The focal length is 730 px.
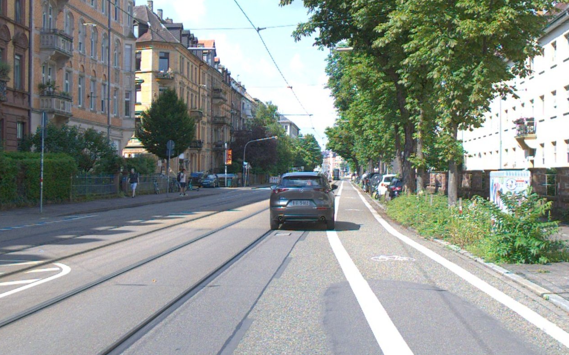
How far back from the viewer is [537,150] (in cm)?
4953

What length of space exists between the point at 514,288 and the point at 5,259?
870cm

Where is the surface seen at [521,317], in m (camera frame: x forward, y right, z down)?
(8.12, 2.62, 1.47)

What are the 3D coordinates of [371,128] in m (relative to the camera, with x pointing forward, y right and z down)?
(52.04, 6.18, -3.33)

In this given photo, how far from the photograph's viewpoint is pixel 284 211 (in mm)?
19053

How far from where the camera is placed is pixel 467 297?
9.18m

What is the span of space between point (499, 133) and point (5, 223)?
47256 mm

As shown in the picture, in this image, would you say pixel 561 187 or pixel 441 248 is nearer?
pixel 441 248

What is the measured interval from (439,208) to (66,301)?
47.7 feet

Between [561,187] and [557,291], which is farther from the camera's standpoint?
[561,187]

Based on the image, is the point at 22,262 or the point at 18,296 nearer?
the point at 18,296

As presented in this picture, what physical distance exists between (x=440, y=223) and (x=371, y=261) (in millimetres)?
5934

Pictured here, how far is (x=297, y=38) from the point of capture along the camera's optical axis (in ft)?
108

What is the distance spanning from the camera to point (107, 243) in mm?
16065

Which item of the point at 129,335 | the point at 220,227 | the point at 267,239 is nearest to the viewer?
the point at 129,335

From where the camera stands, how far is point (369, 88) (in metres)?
40.4

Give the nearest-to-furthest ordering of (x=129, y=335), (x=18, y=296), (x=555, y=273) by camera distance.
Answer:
1. (x=129, y=335)
2. (x=18, y=296)
3. (x=555, y=273)

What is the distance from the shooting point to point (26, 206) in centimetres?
3007

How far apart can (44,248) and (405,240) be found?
8031mm

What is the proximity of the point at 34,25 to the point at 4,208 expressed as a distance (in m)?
20.0

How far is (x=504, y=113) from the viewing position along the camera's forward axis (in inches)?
2344

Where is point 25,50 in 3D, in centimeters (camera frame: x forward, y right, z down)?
(4342, -1552, -722)

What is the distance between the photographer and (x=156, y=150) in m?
66.7
